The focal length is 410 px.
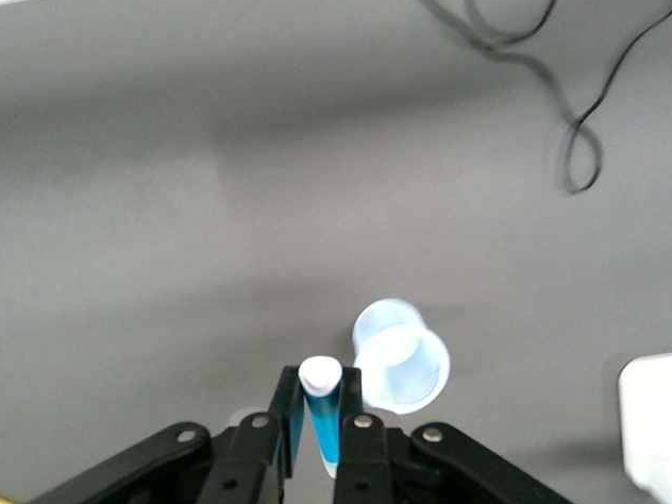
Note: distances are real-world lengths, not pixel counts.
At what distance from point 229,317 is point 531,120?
16.21 inches

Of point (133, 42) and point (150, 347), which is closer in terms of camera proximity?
point (133, 42)

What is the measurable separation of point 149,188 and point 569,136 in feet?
1.563

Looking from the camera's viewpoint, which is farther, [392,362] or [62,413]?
[62,413]

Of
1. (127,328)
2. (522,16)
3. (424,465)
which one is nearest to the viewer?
(424,465)

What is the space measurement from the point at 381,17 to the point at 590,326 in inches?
16.90

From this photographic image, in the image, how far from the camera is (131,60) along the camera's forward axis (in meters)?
0.449

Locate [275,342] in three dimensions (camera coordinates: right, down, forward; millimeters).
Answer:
(-72, 110, 497)

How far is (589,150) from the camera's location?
0.453 m

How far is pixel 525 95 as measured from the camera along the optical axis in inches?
17.55

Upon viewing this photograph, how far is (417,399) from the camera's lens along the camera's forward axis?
406 millimetres

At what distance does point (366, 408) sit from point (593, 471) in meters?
0.304

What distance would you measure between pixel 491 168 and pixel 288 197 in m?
0.231

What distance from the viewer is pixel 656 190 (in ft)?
1.506

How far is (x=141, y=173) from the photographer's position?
468 mm

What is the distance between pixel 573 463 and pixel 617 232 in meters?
0.296

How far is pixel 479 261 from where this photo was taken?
1.561ft

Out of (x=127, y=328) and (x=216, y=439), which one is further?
(x=127, y=328)

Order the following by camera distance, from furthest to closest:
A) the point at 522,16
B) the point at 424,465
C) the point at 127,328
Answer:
the point at 127,328
the point at 522,16
the point at 424,465

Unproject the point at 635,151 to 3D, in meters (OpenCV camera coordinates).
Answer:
(0.335, -0.112, 0.453)

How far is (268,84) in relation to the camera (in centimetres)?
45.0

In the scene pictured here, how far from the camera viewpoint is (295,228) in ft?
1.556

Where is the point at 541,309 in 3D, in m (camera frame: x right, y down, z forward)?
(0.244, 0.069, 0.484)
